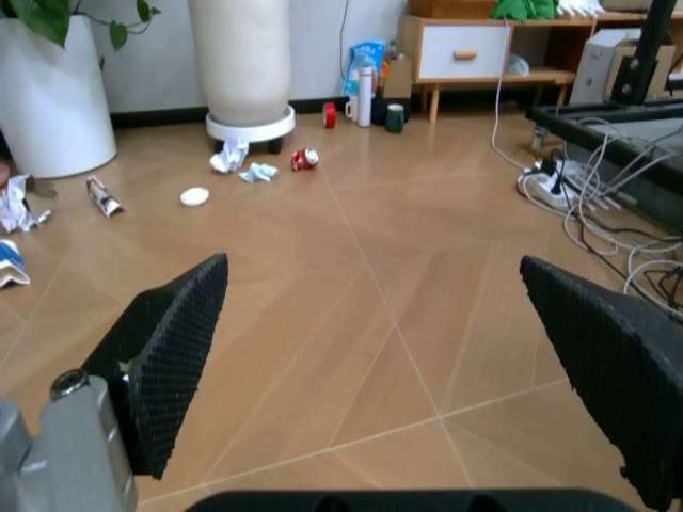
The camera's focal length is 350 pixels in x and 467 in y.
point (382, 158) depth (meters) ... 1.5
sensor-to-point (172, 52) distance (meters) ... 1.7
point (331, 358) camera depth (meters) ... 0.7
